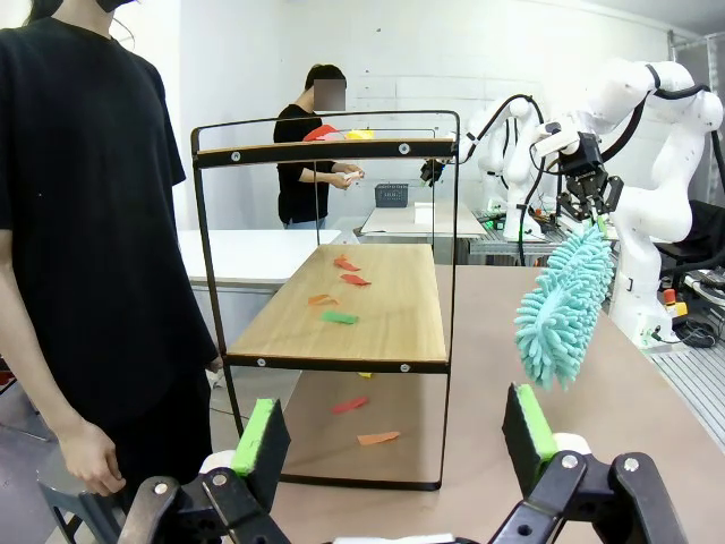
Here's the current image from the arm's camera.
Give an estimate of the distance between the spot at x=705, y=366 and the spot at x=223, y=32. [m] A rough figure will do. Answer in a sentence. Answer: Measured in 3D, the distance from the spot at x=705, y=366 to the spot at x=223, y=32 is 2.7 meters.
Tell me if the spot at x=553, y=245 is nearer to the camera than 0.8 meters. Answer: No
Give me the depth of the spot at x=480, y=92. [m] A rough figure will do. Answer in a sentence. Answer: The distance between the lens and the spot at x=480, y=92 is 3.1 meters.
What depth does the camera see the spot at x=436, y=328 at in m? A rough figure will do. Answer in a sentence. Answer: The depth of the spot at x=436, y=328 is 0.4 meters.
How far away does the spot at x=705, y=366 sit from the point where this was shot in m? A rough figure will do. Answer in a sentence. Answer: The spot at x=705, y=366 lies at roughly 0.8 meters from the camera.
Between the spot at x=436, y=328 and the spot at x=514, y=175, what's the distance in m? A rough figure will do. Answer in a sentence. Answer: The segment joining the spot at x=436, y=328 and the spot at x=514, y=175 has a length of 1.8 meters.
